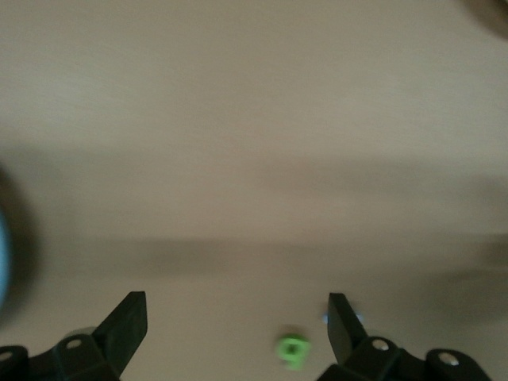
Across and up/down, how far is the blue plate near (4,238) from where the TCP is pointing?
18.7 centimeters to the left, then 2.1 centimeters up

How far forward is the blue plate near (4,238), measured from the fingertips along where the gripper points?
about 7.6 centimeters

